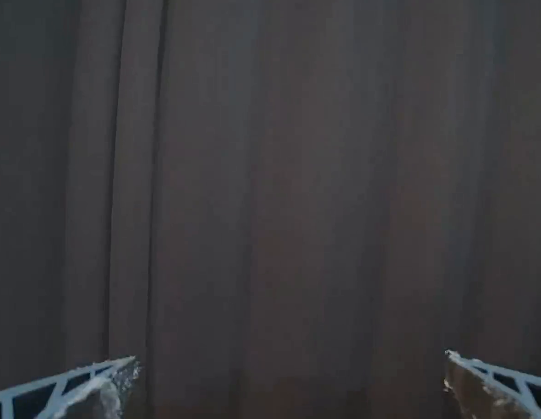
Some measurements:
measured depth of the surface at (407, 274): 89.6 cm.
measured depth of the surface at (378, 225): 89.1 cm.
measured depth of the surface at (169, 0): 82.7 cm.
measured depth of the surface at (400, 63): 86.7 cm.
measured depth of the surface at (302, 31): 85.1 cm.
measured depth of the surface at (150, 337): 87.1 cm.
